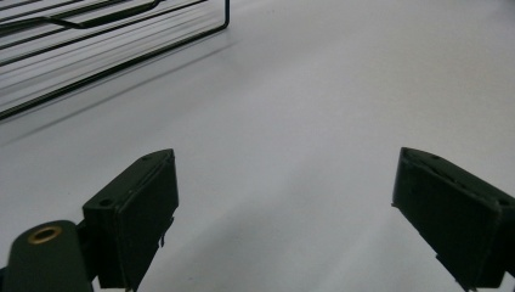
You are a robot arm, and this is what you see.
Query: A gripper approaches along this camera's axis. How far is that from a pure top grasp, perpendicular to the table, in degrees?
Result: Roughly 37°
